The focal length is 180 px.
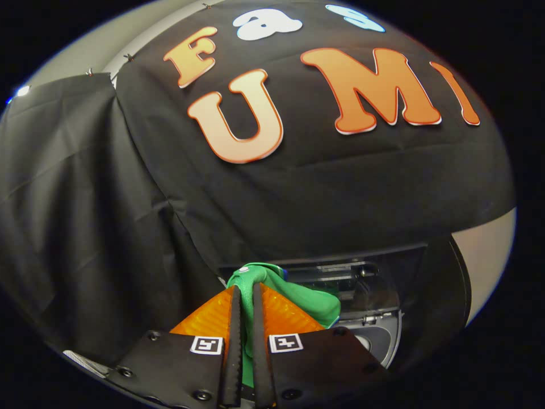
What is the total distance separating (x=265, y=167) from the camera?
588mm

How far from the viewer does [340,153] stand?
49.0 centimetres

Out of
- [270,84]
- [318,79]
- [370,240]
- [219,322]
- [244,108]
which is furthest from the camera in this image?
[370,240]

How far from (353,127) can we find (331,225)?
374 millimetres

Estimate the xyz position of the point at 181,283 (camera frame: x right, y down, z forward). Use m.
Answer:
(-0.382, 0.397, 0.648)

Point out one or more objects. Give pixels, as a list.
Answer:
- pale wall strip (488, 250)
- washing machine (380, 338)

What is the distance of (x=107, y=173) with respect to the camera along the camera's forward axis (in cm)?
46.7

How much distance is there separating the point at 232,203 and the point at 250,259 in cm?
33.2

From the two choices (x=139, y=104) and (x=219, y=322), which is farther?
(x=139, y=104)

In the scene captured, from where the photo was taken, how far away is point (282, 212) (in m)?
0.651

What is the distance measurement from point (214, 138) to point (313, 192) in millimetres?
396

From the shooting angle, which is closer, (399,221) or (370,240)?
(399,221)

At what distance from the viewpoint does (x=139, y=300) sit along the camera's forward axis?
0.476 metres

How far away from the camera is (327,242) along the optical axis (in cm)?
64.9

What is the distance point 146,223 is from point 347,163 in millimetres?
742

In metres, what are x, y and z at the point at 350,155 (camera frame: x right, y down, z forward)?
(0.232, -0.162, 0.483)

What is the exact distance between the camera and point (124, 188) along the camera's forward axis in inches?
20.54

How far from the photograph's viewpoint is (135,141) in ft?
1.865
